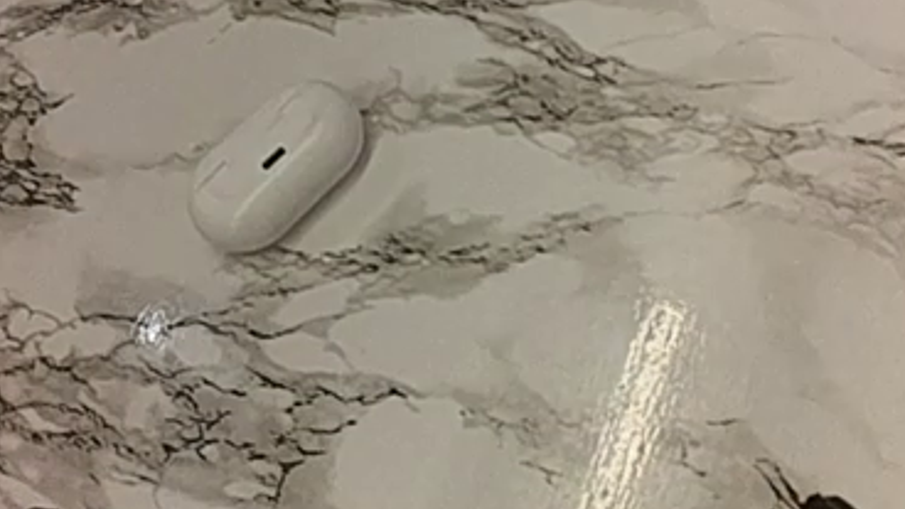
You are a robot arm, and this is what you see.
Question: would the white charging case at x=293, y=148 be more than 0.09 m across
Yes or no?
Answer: no

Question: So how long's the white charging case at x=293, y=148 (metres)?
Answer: 0.064 m

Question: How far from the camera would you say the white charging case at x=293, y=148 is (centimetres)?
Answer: 27.0 cm

